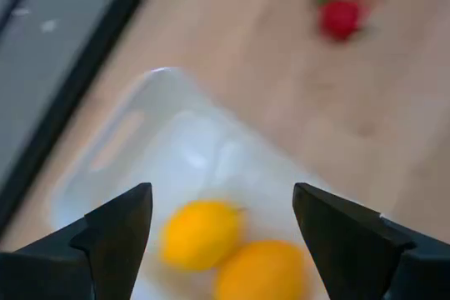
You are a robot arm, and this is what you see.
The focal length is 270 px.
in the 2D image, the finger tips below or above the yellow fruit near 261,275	above
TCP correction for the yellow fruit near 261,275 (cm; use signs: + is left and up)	(-3.2, -8.6)
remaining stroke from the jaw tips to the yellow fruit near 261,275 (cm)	4.8
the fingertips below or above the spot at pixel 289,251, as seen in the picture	above
